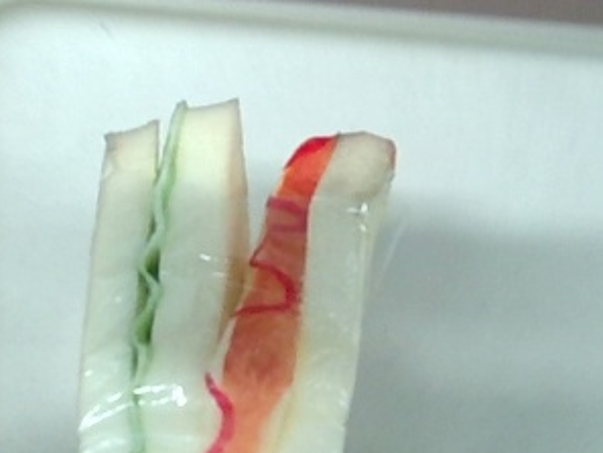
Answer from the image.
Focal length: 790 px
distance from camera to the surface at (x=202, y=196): 5.9 inches.
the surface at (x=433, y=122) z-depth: 10.2 inches.
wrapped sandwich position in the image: (x=216, y=368)
